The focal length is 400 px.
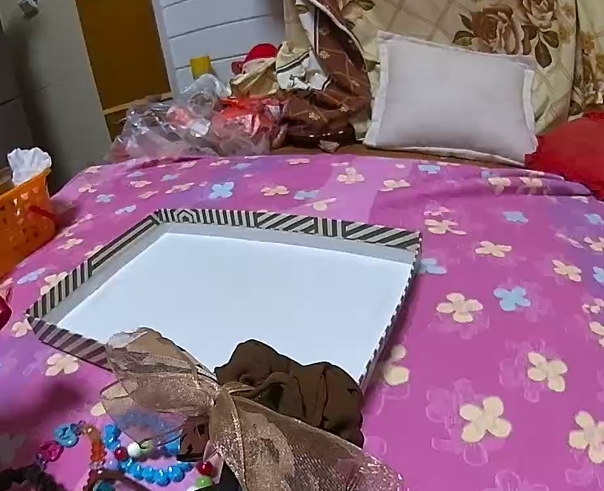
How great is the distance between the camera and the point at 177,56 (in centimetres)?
123.8

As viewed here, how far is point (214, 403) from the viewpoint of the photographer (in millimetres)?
108

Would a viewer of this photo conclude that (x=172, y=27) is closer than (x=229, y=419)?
No

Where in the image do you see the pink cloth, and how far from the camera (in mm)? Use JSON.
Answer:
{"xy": [555, 412], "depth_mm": 221}

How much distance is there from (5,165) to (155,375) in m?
1.450

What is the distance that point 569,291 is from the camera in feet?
1.117

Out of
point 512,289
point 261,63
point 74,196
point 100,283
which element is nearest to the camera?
point 512,289

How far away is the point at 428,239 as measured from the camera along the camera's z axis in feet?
1.447

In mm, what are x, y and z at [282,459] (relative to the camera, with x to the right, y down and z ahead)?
(-4, 50, 86)

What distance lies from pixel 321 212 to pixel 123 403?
38.4 centimetres

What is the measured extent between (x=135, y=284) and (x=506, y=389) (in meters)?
0.369

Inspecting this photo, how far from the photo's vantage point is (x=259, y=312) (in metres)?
0.341

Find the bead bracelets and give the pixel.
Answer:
[144, 465]

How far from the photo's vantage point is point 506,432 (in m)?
0.213

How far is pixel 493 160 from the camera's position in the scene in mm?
825

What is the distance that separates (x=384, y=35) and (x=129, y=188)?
776 mm

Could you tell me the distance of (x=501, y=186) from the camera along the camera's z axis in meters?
0.536

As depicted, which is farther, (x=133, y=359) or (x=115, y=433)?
(x=115, y=433)

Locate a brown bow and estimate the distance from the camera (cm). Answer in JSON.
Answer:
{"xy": [263, 432], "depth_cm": 9.4}

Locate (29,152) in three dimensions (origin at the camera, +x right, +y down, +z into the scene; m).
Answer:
(-0.460, -0.196, 0.583)
